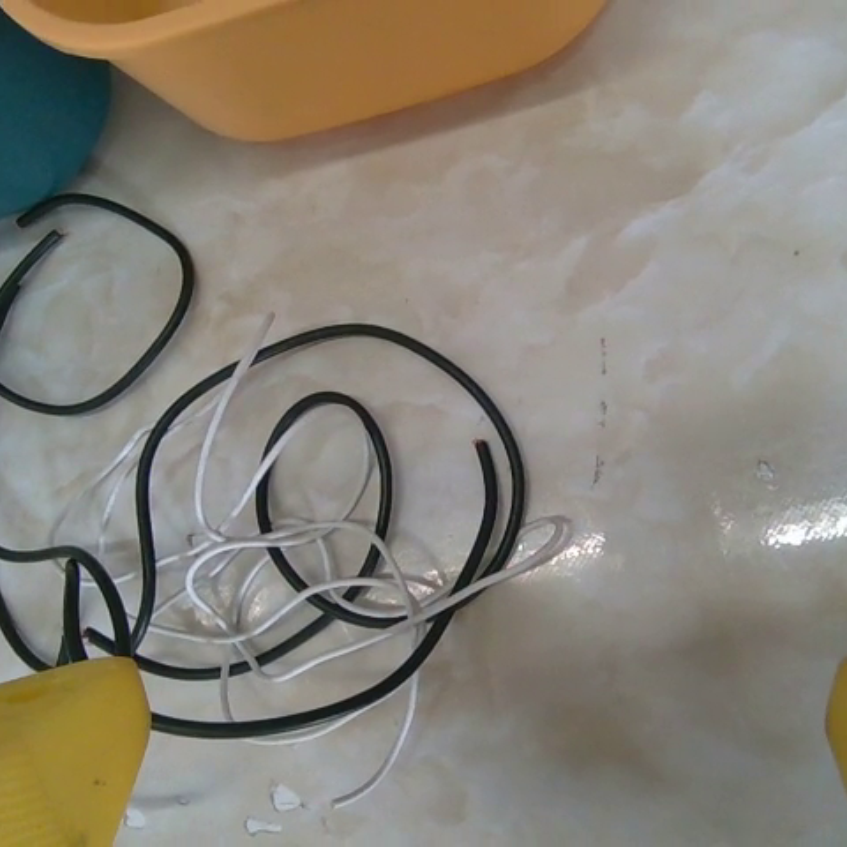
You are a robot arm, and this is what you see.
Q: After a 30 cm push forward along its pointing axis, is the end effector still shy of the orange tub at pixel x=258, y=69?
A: no
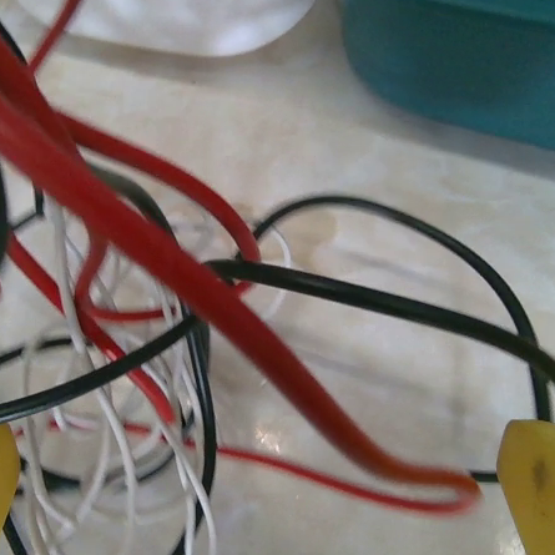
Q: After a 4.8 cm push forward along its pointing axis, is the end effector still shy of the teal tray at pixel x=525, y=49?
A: yes
